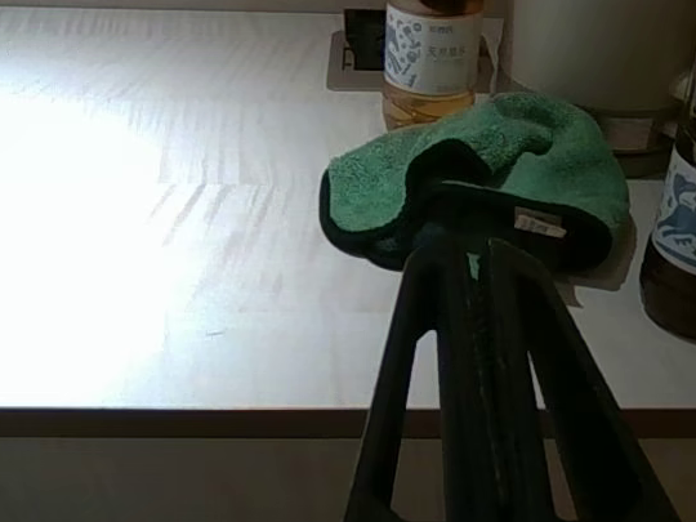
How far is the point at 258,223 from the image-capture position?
0.506 m

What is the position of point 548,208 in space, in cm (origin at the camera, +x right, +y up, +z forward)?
(10.6, 2.8, 43.5)

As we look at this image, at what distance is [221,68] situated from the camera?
698mm

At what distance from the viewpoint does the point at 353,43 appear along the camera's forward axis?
2.360 ft

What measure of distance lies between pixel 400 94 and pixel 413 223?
143 millimetres

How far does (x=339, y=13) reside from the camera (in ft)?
2.644

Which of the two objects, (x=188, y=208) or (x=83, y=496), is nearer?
(x=83, y=496)

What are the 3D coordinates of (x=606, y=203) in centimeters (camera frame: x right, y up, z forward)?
(14.3, 3.2, 45.2)

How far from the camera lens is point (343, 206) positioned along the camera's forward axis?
1.655 ft

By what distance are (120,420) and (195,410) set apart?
34mm

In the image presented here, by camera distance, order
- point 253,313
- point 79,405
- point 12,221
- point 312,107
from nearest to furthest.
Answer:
point 79,405
point 253,313
point 12,221
point 312,107

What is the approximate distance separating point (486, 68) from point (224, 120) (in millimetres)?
196

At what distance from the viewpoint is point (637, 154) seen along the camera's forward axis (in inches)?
21.17

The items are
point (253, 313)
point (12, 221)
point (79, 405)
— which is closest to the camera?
point (79, 405)

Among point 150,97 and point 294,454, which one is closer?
point 294,454

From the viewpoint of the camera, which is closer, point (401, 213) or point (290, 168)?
point (401, 213)

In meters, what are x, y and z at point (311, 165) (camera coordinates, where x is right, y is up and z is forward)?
(-0.024, 0.063, 0.565)

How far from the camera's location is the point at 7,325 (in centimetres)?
42.6

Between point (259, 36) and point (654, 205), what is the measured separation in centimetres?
39.6

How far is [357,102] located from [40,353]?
0.329m

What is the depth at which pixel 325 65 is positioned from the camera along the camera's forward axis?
27.79 inches

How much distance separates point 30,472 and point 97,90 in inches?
13.77

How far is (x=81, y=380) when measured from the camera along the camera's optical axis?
39.1cm
